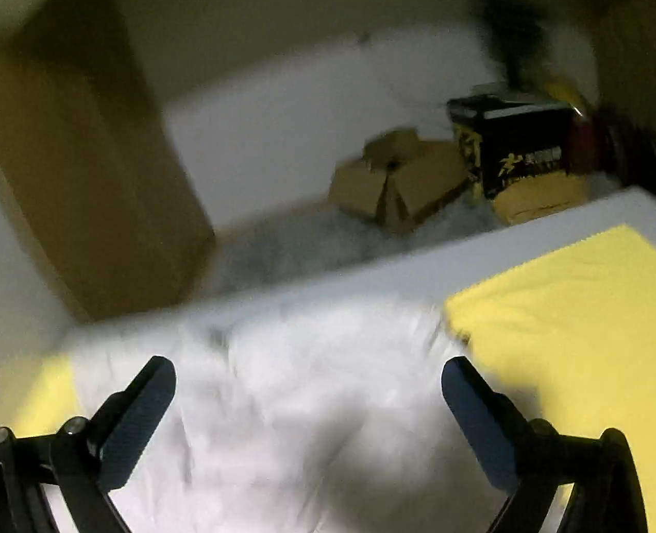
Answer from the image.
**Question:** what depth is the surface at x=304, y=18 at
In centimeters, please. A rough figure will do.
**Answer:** 119 centimeters.

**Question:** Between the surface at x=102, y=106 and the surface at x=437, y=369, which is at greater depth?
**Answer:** The surface at x=102, y=106.

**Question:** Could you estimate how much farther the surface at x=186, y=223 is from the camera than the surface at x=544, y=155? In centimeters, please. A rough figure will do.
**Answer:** 35 centimeters.

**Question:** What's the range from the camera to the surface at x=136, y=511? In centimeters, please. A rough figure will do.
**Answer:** 18 centimeters.

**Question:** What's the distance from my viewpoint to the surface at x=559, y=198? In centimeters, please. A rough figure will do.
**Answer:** 105 centimeters.

